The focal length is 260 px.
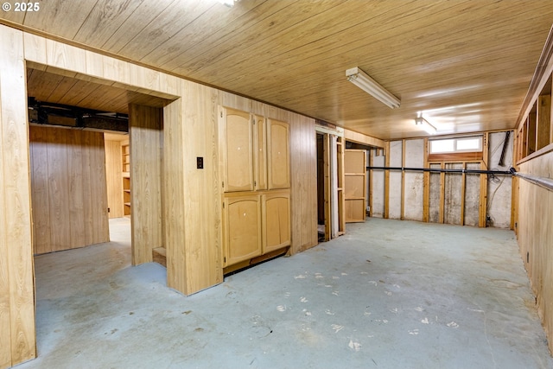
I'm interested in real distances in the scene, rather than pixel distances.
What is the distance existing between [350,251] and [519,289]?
201 centimetres

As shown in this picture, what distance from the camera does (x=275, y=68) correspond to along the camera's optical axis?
248 cm

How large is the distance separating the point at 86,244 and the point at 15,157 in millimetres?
3541

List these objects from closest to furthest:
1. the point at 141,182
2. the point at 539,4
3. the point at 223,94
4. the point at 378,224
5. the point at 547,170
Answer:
the point at 539,4, the point at 547,170, the point at 223,94, the point at 141,182, the point at 378,224

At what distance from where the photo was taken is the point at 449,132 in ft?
20.1

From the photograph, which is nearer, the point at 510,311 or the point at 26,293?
the point at 26,293

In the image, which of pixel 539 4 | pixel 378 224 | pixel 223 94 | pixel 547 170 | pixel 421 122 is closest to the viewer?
pixel 539 4

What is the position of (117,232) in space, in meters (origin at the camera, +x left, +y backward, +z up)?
(3.44, -5.68, -1.04)

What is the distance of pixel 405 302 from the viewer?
2.53m

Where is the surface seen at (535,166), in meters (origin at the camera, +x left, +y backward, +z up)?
(-2.77, -2.82, 0.19)

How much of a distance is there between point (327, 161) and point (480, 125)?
328 cm

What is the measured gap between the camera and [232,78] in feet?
8.86

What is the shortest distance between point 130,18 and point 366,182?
23.3ft

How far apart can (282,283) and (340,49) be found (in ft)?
7.92

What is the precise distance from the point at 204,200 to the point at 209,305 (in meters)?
1.05

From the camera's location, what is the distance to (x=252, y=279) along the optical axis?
123 inches

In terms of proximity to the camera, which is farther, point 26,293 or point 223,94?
point 223,94

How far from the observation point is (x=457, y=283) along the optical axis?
2.96m

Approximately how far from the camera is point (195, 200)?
276 cm

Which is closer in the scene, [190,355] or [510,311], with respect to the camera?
[190,355]

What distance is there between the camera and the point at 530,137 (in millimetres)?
3463

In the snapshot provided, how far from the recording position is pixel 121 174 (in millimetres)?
7715

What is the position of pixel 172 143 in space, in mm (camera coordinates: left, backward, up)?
(1095, -2770, 427)
